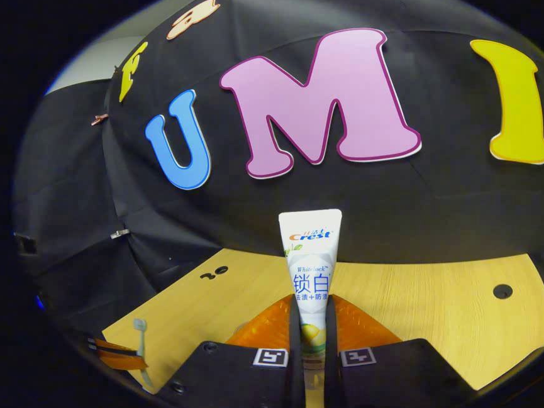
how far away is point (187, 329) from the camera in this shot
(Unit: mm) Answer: Depth: 418 millimeters.
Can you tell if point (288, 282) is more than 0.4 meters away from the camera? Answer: yes
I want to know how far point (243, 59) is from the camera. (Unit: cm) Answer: The camera is 32.3 centimeters from point (243, 59).
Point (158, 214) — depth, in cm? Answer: Roughly 88.9 centimeters.
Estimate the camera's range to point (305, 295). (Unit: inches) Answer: Roughly 4.8 inches.
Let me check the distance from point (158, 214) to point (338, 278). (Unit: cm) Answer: ~85.7 centimeters
